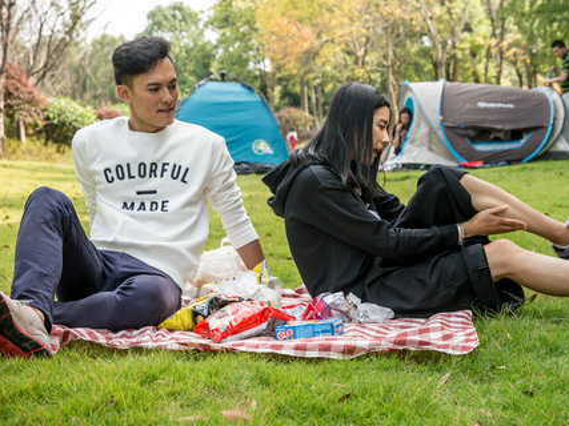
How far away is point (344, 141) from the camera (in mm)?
2794

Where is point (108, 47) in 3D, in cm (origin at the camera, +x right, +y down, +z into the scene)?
(-1615, -1532, 6064)

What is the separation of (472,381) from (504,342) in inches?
16.3

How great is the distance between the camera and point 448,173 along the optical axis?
2.81 m

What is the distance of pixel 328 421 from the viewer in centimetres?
189

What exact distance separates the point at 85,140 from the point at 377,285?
5.03ft

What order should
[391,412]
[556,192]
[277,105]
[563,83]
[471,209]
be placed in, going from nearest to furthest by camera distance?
[391,412] < [471,209] < [556,192] < [563,83] < [277,105]

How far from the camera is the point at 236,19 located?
3499 centimetres

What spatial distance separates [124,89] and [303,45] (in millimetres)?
22057

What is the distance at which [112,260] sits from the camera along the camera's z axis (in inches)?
114

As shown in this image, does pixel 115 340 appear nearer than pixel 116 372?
No

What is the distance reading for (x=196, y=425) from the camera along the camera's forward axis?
1.83 metres

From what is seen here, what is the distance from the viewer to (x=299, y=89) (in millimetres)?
38307

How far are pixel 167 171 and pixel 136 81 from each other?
0.43m

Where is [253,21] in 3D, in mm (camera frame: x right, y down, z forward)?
(-1573, -10004, 33715)

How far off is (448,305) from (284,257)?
235 centimetres

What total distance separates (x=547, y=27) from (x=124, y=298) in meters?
11.5

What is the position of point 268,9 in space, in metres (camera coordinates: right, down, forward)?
(-0.65, -8.52, 26.96)

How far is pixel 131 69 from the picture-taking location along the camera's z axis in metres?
2.90

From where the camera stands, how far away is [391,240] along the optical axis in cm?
267

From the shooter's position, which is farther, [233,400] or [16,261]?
[16,261]

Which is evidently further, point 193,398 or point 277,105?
point 277,105

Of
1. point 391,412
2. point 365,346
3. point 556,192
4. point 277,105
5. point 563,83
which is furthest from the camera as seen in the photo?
point 277,105
